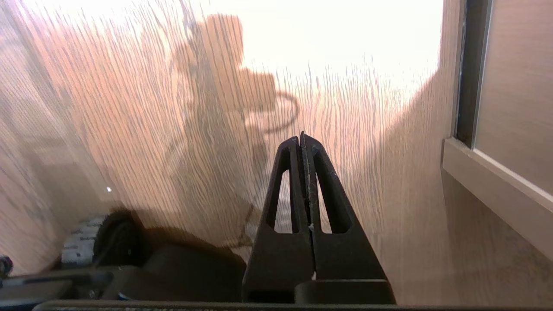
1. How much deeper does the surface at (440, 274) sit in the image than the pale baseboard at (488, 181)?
229 millimetres
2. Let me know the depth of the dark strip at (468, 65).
387 millimetres
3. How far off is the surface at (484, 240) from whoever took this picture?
552 millimetres
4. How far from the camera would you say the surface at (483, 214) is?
524 millimetres
